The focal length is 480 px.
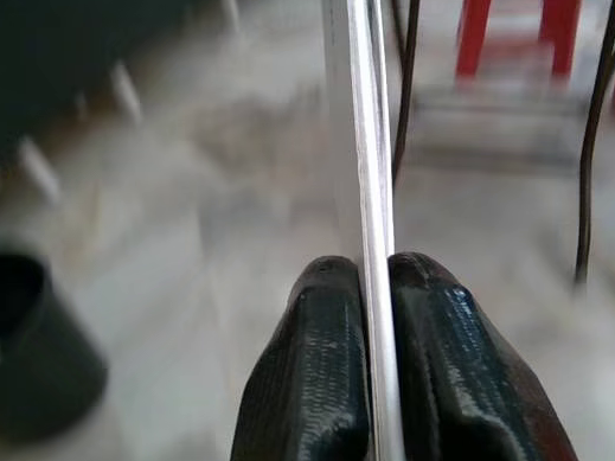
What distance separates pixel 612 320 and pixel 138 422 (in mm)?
910

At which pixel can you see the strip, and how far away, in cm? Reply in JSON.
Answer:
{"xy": [358, 130], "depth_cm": 8.8}

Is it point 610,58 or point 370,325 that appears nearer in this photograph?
point 370,325

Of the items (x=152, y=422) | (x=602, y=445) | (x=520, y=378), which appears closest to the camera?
(x=520, y=378)

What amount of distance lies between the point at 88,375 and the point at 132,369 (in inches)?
4.22

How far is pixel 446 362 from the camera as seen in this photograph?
61 millimetres

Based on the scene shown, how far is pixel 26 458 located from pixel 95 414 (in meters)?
0.132

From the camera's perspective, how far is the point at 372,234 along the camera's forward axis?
0.081m

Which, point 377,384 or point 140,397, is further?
point 140,397

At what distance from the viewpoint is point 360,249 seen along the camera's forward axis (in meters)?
0.081

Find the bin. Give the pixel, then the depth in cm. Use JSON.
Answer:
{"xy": [14, 343], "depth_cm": 78.7}

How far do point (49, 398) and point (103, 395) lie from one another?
0.124 metres

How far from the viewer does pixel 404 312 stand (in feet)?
0.233

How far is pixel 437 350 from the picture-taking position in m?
0.062

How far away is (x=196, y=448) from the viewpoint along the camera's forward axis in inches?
33.52

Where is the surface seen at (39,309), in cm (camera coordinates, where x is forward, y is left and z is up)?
(80.5, 43.4, -12.9)

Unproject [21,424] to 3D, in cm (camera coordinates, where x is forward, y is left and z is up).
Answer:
(82.6, 47.5, -32.4)

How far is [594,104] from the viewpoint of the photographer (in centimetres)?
86.0

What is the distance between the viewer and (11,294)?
0.937m
